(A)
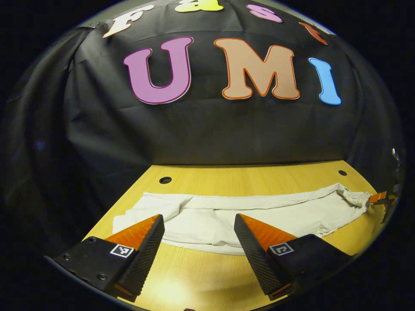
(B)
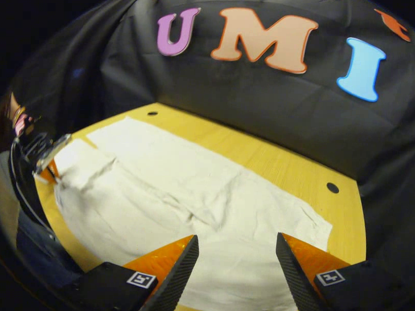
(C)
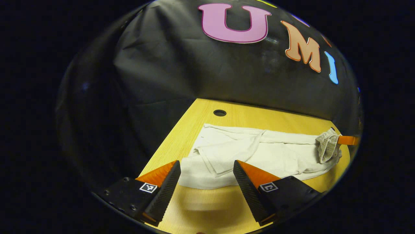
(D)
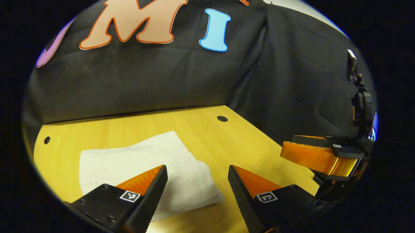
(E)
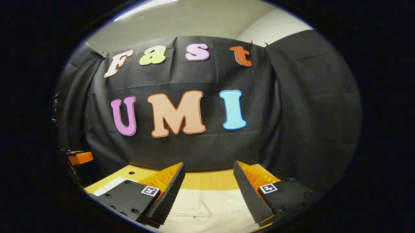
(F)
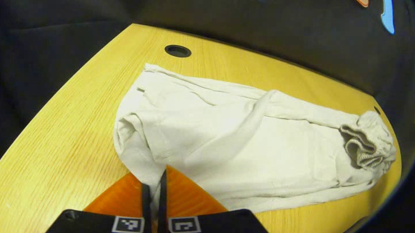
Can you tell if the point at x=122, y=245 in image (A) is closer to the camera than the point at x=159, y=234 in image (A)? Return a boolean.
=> true
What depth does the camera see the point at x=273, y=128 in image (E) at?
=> Maybe 66.1 centimeters.
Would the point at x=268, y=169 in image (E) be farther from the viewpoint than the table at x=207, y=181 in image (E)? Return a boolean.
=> true
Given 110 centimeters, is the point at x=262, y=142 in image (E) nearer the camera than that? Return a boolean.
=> true
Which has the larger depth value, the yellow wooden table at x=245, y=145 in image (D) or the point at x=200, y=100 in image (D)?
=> Looks like the point at x=200, y=100 in image (D).
